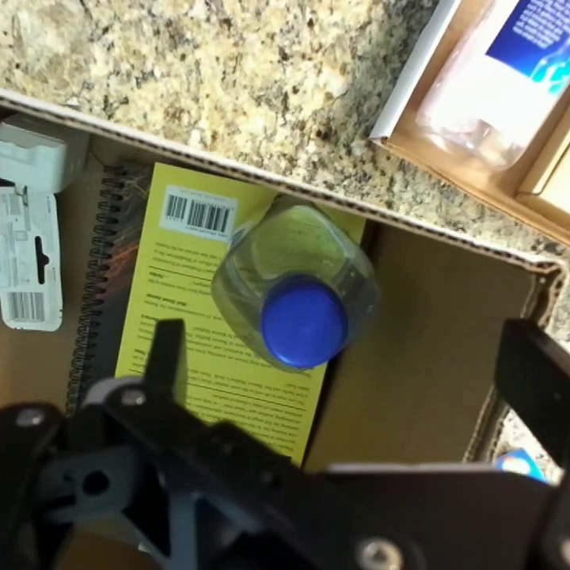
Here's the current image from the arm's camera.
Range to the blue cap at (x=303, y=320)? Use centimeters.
19.6 cm, roughly.
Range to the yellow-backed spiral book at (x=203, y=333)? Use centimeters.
38.5 cm, roughly.
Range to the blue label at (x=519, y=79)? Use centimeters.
31.9 cm, roughly.
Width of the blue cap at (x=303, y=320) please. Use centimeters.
The blue cap at (x=303, y=320): about 3.1 cm.
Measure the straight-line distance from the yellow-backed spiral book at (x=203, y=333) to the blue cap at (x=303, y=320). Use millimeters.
Roughly 195 mm.
